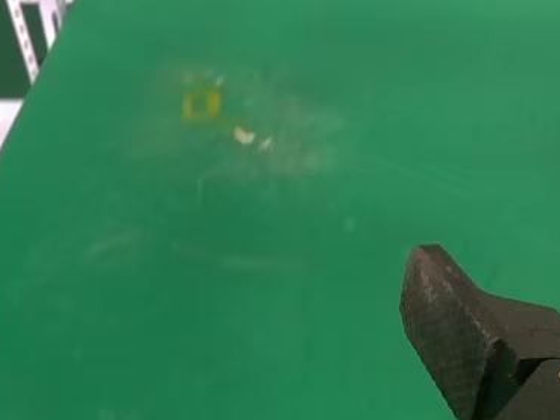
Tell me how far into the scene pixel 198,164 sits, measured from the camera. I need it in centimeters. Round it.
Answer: 52cm
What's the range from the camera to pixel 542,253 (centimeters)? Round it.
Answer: 48cm
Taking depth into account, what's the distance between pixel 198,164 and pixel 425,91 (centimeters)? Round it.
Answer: 21cm
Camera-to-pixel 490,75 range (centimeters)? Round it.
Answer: 61cm
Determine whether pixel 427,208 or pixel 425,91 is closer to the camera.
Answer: Pixel 427,208
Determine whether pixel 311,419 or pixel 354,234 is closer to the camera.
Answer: Pixel 311,419
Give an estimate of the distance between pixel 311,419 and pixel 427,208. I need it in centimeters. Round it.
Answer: 19cm
